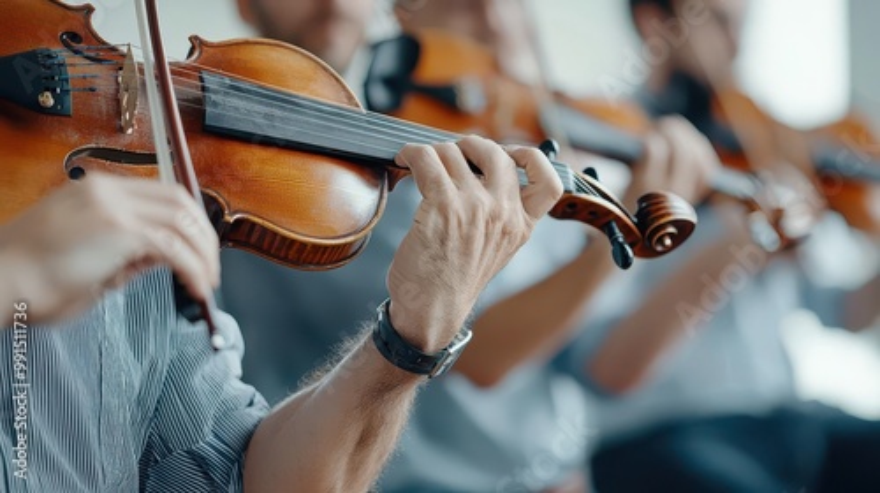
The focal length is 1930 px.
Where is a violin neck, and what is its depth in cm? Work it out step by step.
Pixel: (319, 125)
Edge pixels: (206, 101), (576, 178)
Span in the image = sqrt((576 - 206)**2 + (178 - 101)**2) = 378 px
Real span ~ 23.8 cm
Distance = focal length * real span / span in the image = 1930 * 23.8 / 378 = 121.5 cm
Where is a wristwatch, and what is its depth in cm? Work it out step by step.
Pixel: (412, 353)
Edge pixels: (374, 333), (454, 361)
Span in the image = sqrt((454 - 374)**2 + (361 - 333)**2) = 85 px
Real span ~ 5.5 cm
Distance = focal length * real span / span in the image = 1930 * 5.5 / 85 = 124.9 cm
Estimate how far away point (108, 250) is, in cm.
98.5
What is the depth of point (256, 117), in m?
1.195
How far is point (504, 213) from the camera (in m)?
1.223
